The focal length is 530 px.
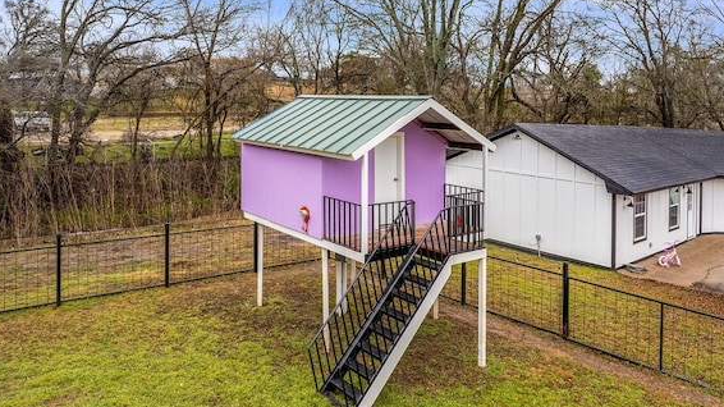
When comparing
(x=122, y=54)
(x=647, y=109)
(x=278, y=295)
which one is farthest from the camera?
(x=647, y=109)

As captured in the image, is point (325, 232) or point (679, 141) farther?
point (679, 141)

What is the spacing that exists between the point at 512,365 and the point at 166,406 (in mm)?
4376

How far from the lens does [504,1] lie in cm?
2092

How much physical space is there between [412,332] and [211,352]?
3.06 meters

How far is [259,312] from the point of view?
30.0 feet

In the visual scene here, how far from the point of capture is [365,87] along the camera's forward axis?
22.9 m

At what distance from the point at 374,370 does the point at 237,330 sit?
3.05m

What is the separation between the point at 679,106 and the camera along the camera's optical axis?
2660 centimetres

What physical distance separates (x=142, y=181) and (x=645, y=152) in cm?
1472

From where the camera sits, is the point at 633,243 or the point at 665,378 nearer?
the point at 665,378

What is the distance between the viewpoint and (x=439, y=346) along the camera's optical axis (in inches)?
309

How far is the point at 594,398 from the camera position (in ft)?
20.3

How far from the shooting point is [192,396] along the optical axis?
6254 millimetres

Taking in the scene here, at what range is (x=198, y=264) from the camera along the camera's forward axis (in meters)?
12.1

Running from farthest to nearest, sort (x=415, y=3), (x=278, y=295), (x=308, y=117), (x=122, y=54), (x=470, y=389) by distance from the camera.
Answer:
1. (x=415, y=3)
2. (x=122, y=54)
3. (x=278, y=295)
4. (x=308, y=117)
5. (x=470, y=389)

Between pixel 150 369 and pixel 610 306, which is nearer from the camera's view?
pixel 150 369

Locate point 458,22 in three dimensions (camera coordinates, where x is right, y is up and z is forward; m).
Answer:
(3.84, 7.19, 20.66)

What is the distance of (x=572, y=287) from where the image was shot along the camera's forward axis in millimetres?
10493

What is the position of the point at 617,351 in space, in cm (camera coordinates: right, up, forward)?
(370, -214, 756)

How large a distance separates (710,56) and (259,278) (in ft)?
82.0

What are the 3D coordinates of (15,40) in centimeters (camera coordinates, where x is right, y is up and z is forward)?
(-985, 465, 1518)

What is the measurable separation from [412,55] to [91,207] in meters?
13.5
